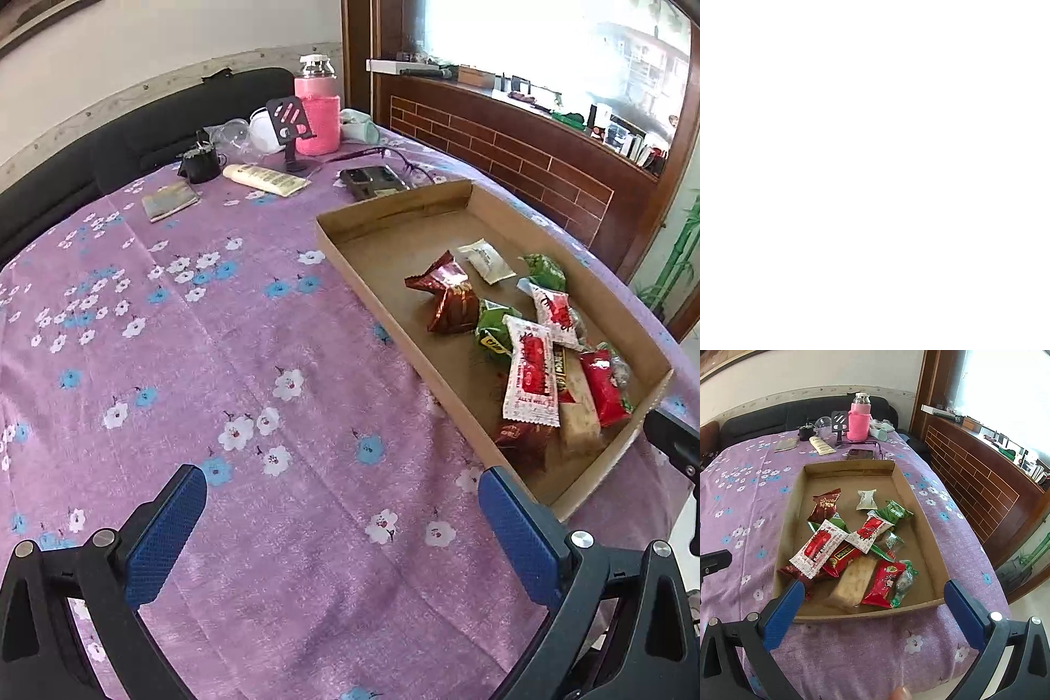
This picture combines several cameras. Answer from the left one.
The purple flowered tabletop at (197,377) has a depth from the camera of 9.4 inches.
Measured from the camera, the closer of the surface at (279,543) and the surface at (169,160) is the surface at (279,543).
Of the surface at (606,246) and the surface at (336,392), the one in front from the camera's view is the surface at (336,392).
The depth of the surface at (249,341) is 10.2 inches.
Comparing the surface at (570,194) with the surface at (390,345), the object at greater depth is the surface at (570,194).
